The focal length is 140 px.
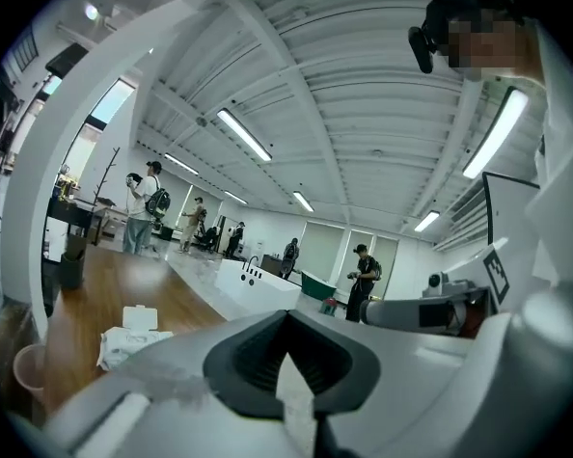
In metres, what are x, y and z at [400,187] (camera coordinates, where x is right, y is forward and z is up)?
(2.200, 2.375, 0.820)

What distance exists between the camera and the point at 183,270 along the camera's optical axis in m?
2.575

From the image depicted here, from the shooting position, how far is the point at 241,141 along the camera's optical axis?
258.7cm

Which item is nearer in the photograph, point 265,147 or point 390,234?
point 265,147

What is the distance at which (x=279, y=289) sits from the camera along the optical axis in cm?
198.0

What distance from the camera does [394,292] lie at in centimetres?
348.9

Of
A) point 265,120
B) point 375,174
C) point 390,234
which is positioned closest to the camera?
point 265,120

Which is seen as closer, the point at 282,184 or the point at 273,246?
the point at 282,184

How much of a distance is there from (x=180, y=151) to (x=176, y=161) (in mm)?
304

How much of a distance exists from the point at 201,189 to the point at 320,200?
3979 millimetres

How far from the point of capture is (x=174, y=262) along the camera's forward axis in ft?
8.887

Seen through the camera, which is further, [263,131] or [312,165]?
[312,165]

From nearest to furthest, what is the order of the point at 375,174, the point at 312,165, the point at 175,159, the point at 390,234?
the point at 375,174, the point at 312,165, the point at 175,159, the point at 390,234

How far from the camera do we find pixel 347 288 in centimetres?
419.2

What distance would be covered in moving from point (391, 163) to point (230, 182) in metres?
4.577

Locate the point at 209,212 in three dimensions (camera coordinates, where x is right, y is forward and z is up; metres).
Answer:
(-2.749, 4.871, 0.609)

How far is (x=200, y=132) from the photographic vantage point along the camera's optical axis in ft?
8.239

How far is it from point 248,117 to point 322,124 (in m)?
1.161

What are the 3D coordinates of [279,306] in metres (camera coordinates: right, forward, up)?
(-0.101, 1.936, -1.110)

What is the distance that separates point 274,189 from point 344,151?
7.621 ft

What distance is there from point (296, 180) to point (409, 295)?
14.914ft

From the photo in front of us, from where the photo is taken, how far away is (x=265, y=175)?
11.822 feet

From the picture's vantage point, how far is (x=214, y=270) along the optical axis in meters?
3.404
